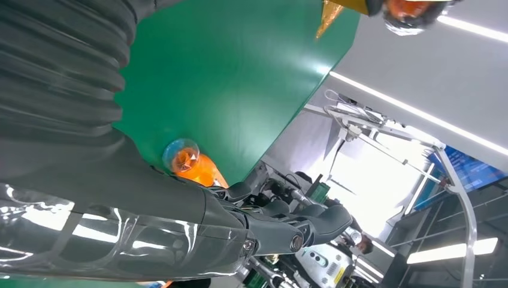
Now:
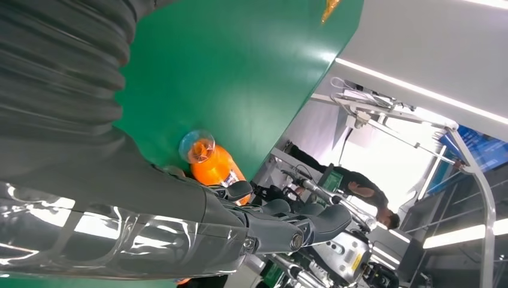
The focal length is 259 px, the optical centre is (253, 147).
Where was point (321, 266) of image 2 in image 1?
[304, 278]
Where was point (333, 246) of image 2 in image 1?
[317, 258]
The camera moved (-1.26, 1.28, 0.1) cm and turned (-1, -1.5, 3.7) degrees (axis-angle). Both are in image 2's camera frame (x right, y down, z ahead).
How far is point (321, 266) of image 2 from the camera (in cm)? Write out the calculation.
Match in image 1: (304, 278)
Lens distortion: small
Corrected for the turn = (304, 278) rotated by (1, 1.5, -3.7) degrees = (319, 269)
Disparity in y = 269 - 266 = 3 px, too small to triangulate
Depth ~ 130.2 cm
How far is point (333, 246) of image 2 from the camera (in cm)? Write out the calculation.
Match in image 1: (317, 258)
Lens distortion: small
Corrected for the turn = (317, 258) rotated by (1, 1.5, -3.7) degrees = (331, 249)
Disparity in y = 249 - 246 = 3 px, too small to triangulate
Depth ~ 133.3 cm
